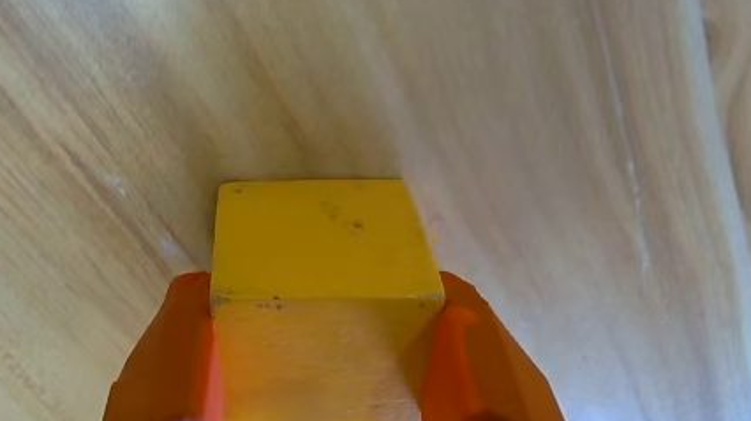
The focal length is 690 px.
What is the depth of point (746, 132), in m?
0.15
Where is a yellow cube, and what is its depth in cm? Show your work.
Pixel: (328, 291)
Edge pixels: (214, 312), (438, 312)
Apparent size = 438 - 214 = 224 px
Actual size ≈ 3.9 cm
Distance from the camera = focal length × actual size / apparent size = 690 × 3.9 / 224 = 12.0 cm
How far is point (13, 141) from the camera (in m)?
0.14
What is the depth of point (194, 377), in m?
0.11
